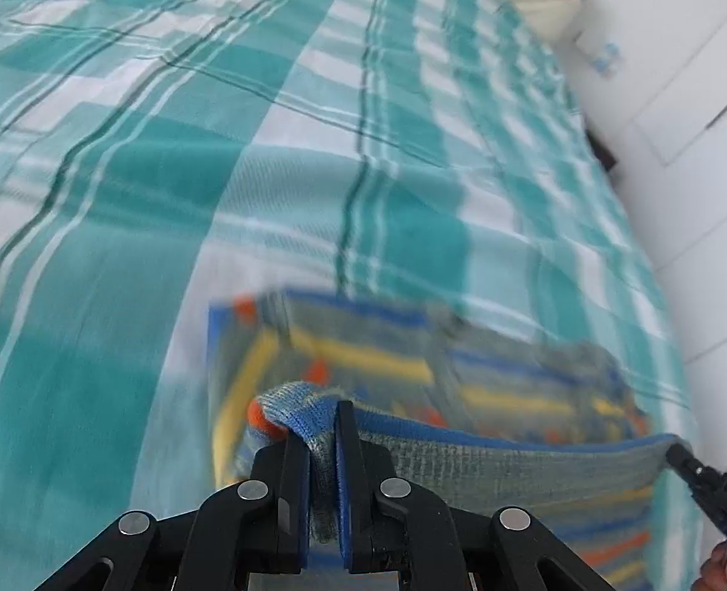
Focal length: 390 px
[INFO] the spot at x=385, y=504 camera depth (cm): 7.2
[INFO] the striped knit garment @ x=449, y=387 observed depth (cm): 21.5
[INFO] the teal checked bedspread @ x=74, y=181 range from camera (cm): 16.0
[INFO] the striped knit garment @ x=449, y=387 distance from the teal checked bedspread @ x=74, y=181 (cm): 24.2
[INFO] the spot at x=285, y=411 vs the spot at x=414, y=246 nearer: spot at x=285, y=411
[INFO] the spot at x=64, y=357 depth estimate (cm): 12.4
[INFO] the spot at x=105, y=298 distance from the spot at x=64, y=357 (cm): 3.3
